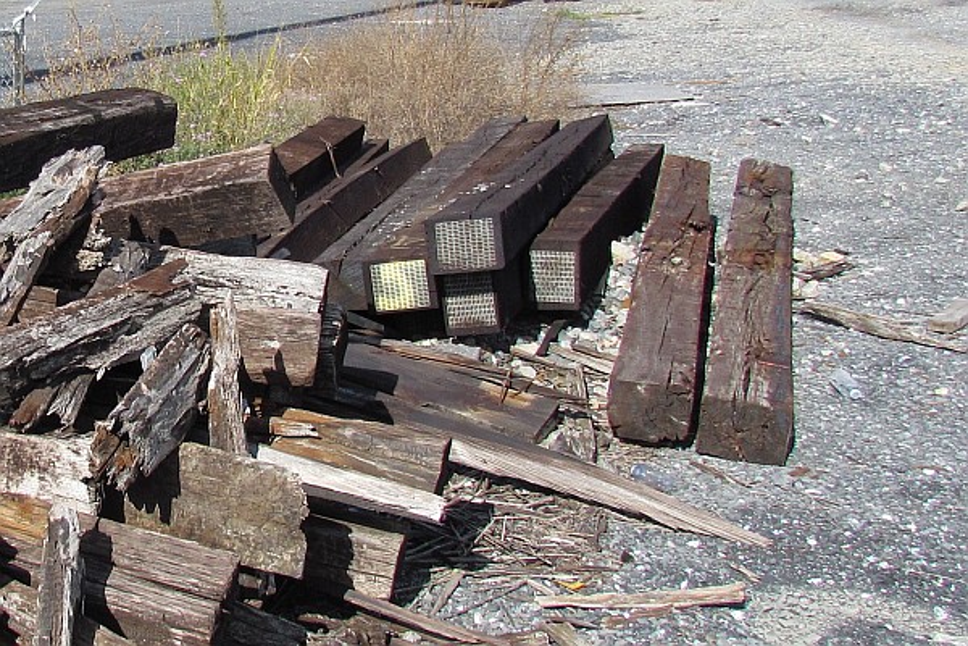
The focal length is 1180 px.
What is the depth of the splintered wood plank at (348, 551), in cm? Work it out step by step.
Edges: (303, 529), (404, 553)
Real size ≈ 28.9 cm
Size in the image = √((404 - 303)² + (553 - 529)²) = 104 px
Distance = focal length × real size / size in the image = 1180 × 28.9 / 104 = 327.9 cm
